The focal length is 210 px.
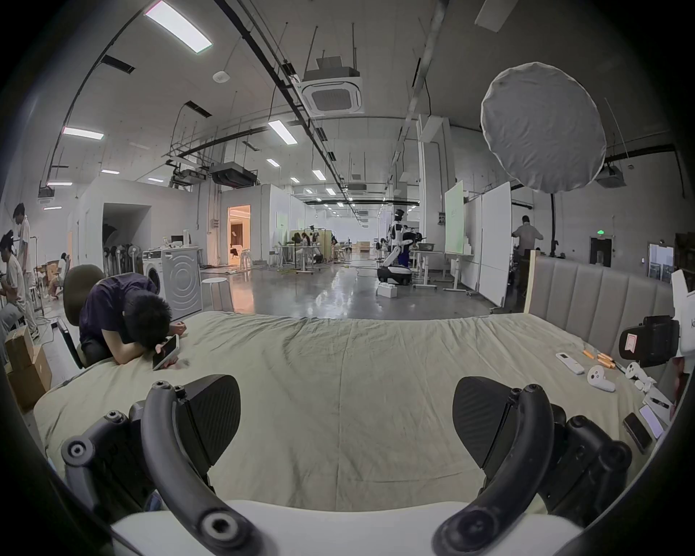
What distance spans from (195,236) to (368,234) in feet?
20.591

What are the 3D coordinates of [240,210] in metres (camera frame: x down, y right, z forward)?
(-2.551, -4.029, 6.784)

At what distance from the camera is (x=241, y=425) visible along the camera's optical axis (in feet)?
1.077

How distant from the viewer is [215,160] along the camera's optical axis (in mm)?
5373

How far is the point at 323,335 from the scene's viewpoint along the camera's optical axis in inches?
31.98

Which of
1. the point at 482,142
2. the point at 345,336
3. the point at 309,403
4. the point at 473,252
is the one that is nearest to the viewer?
the point at 309,403

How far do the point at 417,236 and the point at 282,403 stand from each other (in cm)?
422.4

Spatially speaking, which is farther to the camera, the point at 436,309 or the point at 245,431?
the point at 436,309

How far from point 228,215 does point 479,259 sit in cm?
784.6

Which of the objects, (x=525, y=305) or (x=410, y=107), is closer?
(x=525, y=305)

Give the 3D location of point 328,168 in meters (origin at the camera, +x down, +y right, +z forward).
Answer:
(-4.133, -0.738, 6.990)

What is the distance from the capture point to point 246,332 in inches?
31.35

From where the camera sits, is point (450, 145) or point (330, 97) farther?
point (450, 145)

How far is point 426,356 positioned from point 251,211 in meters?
7.508

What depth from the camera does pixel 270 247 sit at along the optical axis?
6713 millimetres

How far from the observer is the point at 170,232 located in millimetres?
5044

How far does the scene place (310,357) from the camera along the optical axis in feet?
2.109

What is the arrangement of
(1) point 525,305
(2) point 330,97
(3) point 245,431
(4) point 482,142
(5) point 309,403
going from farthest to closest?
(4) point 482,142 → (2) point 330,97 → (1) point 525,305 → (5) point 309,403 → (3) point 245,431

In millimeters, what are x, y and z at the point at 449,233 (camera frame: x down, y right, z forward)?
(-993, 2211, 4067)

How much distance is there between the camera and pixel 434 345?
71.2cm

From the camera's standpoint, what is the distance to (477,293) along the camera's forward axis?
3.342m

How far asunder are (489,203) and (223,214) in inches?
316.83

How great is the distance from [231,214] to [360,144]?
17.616 ft
